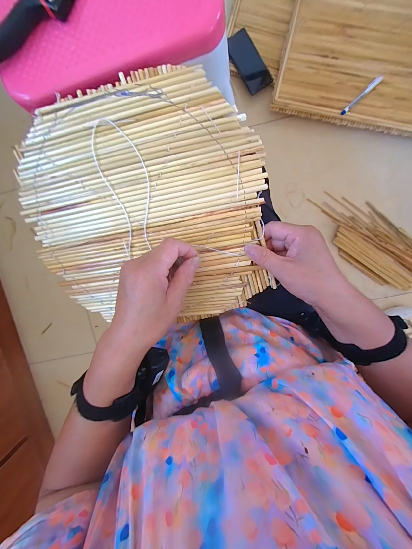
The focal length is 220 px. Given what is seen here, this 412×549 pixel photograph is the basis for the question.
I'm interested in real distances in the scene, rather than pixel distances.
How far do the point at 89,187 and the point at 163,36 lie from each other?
7.05 inches

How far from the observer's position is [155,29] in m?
0.235

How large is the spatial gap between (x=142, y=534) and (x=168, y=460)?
43mm

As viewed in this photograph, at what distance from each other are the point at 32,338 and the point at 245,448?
31.75 inches

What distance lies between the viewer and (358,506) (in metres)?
0.140

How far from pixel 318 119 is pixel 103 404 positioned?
0.783m

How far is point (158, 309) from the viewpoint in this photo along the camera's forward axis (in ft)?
0.696

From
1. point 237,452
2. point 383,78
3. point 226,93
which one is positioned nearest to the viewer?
point 237,452

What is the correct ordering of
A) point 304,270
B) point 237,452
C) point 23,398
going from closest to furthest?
point 237,452, point 304,270, point 23,398

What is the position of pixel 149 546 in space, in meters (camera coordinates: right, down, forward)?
(-0.037, 0.181, 0.146)

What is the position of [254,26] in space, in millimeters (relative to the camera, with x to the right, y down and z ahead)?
(132, -669, 592)

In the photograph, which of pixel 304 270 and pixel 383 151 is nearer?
pixel 304 270

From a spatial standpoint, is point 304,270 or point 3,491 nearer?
point 304,270

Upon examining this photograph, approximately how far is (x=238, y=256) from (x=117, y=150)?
7.07 inches

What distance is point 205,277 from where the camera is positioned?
0.930 feet

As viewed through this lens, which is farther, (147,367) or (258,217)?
(147,367)

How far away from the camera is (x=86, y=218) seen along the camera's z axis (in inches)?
10.70

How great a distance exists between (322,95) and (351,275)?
1.657ft

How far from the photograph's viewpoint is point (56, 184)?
26.0 centimetres

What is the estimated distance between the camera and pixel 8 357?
662 millimetres

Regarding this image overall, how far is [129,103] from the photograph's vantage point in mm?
226

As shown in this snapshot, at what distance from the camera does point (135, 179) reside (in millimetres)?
252

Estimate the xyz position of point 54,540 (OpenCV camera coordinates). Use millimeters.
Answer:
(-123, 216, 178)
